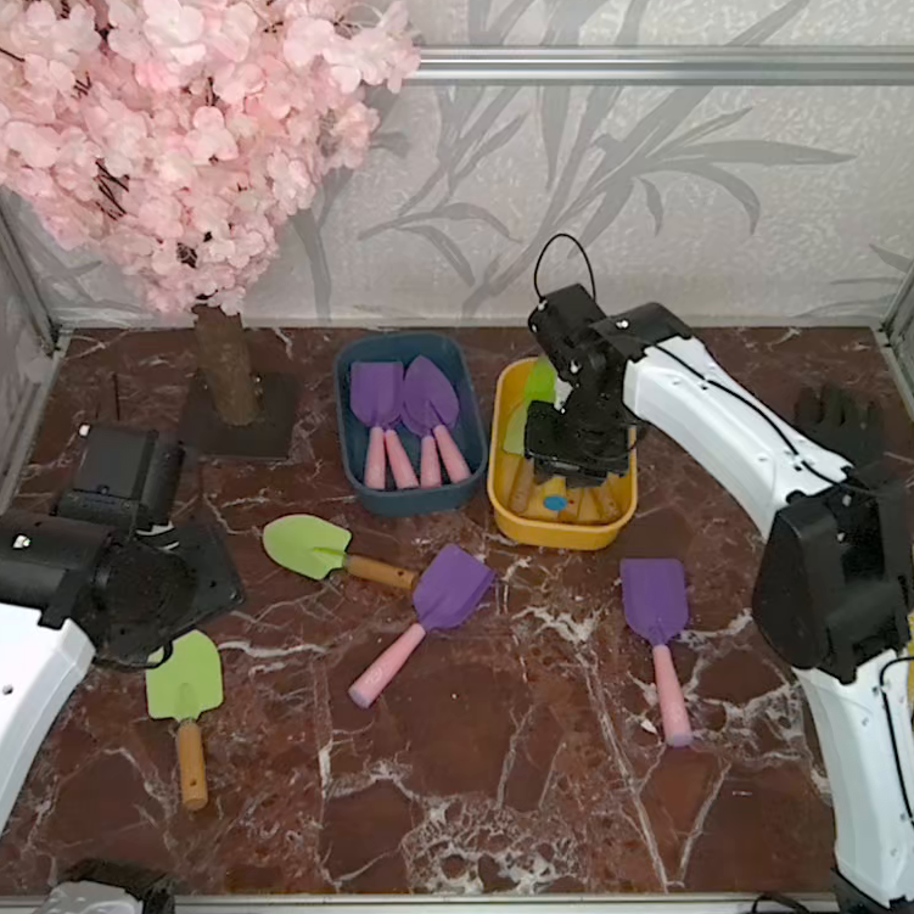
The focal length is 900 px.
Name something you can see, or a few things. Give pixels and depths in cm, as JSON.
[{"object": "purple pointed shovel pink handle", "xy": [430, 397], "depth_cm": 113.5}, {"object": "purple square shovel", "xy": [405, 475], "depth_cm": 104.1}, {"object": "purple pointed shovel", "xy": [422, 390], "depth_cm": 113.5}, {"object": "purple shovel pink handle", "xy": [374, 390], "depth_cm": 113.2}, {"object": "pink artificial blossom tree", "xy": [163, 69], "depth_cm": 64.9}, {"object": "dark teal storage box", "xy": [454, 354], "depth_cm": 111.6}]
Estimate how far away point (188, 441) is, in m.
1.12
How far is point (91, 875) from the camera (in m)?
0.66
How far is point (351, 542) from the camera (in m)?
1.01
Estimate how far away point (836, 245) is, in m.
1.18
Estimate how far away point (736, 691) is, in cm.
90.8
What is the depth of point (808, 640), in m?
0.59
